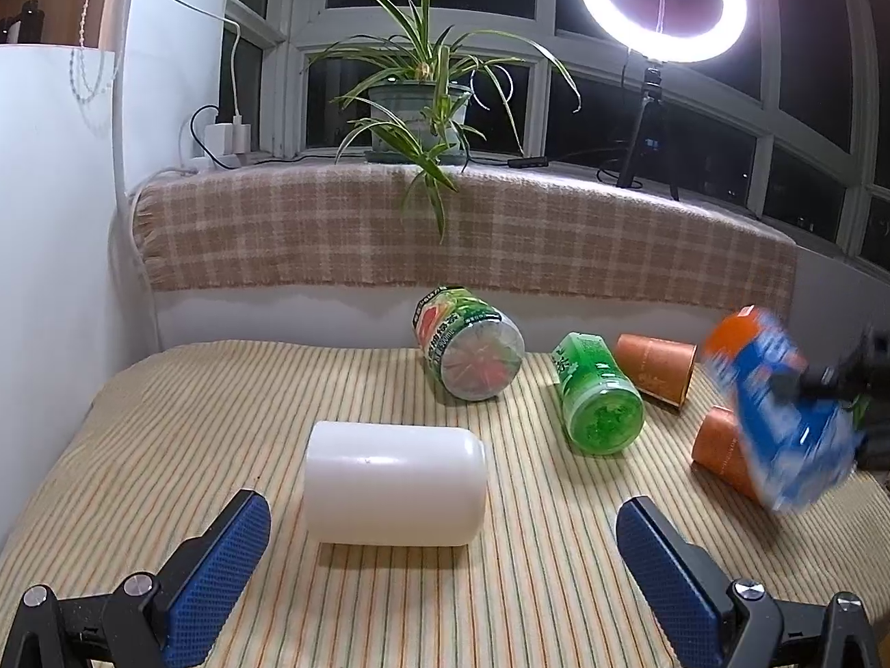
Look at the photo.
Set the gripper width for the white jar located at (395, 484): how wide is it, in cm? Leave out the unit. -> 6.8
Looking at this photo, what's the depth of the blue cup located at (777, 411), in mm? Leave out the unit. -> 171
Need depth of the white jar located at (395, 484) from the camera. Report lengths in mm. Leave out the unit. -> 211
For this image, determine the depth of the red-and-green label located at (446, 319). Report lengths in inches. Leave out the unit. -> 14.1
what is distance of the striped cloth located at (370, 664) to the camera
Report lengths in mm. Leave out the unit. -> 175
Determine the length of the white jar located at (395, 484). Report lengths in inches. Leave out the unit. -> 3.8
